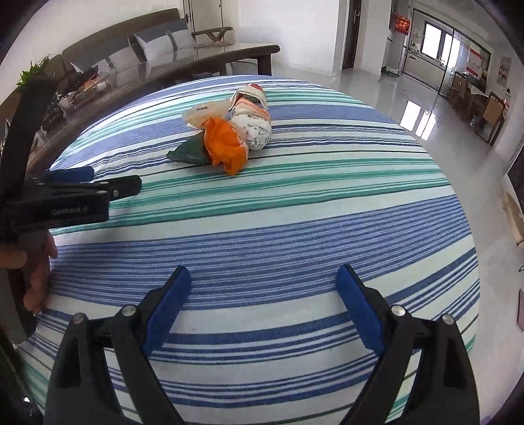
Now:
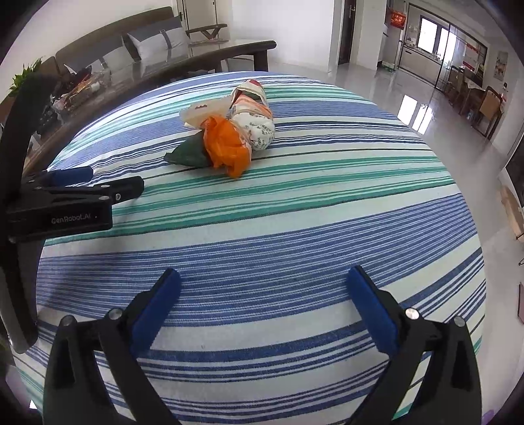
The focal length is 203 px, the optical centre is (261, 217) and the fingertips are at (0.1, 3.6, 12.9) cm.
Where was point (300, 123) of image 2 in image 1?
[297, 125]
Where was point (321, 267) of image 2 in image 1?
[310, 258]
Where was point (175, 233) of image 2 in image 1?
[173, 224]
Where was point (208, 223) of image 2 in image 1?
[205, 216]
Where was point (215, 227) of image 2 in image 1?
[211, 220]
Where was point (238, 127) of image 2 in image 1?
[236, 128]
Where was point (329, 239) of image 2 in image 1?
[319, 232]
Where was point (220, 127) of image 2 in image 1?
[219, 127]
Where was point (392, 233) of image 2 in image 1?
[382, 230]
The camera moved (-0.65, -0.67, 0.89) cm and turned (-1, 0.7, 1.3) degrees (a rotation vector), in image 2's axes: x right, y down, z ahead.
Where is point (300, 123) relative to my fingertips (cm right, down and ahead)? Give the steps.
Match in image 1: (297, 125)
Lens distortion: small
With the camera's turn undone = (297, 125) rotated by (1, -0.7, -1.3) degrees = (293, 120)
Disparity in x = 293 − 300 = -7 px, too small to triangulate
Depth by eye ≈ 20.8 cm
Right of the camera ≈ 4.5 cm
Down from the camera ≈ -10.6 cm
Offset = (right, down, depth) − fingertips = (4.5, -10.6, 20.8) − (0.1, 3.6, 12.9) = (4.4, -14.2, 7.9) cm
Between the fingers? no
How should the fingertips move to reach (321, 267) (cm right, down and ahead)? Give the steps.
Match in image 1: (310, 258)
Lens distortion: too large to triangulate
Depth by eye ≈ 11.4 cm
Right of the camera ≈ 3.6 cm
Down from the camera ≈ 3.0 cm
Offset = (right, down, depth) − fingertips = (3.6, 3.0, 11.4) − (0.1, 3.6, 12.9) = (3.5, -0.6, -1.5) cm
Between the fingers? maybe
